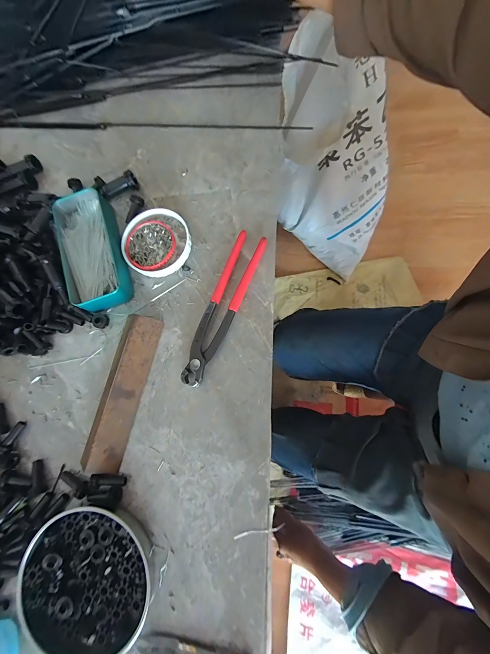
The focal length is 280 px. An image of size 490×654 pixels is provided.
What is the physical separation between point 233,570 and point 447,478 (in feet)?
0.791

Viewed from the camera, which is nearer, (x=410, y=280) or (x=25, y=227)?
(x=25, y=227)

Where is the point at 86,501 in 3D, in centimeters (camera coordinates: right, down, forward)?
(-18.4, 20.3, 33.0)

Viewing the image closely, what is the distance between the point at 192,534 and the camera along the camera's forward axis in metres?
0.309

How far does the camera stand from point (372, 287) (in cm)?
113.3

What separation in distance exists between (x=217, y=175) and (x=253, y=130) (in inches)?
3.25

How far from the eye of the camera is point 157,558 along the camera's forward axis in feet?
1.012

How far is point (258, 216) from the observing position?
0.375 m

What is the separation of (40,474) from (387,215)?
1.440 meters

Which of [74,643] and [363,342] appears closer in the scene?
[74,643]

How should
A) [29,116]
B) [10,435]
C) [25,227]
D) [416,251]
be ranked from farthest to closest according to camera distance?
[416,251] > [29,116] > [25,227] > [10,435]

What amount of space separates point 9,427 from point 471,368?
50.1cm

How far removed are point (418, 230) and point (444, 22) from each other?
1.261 metres

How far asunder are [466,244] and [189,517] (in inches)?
55.79

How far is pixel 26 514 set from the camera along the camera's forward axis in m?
0.333

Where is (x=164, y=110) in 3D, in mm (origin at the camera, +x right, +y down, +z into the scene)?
(-120, -322, 424)

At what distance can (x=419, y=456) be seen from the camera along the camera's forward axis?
433 mm

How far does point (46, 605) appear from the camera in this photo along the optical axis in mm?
300

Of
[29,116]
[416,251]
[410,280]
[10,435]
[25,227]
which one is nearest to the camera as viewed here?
[10,435]

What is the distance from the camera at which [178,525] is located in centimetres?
31.2

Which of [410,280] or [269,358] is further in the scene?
[410,280]

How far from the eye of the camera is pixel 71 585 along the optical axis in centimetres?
30.5

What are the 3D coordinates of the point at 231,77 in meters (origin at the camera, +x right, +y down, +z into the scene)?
(-0.020, -0.367, 0.418)
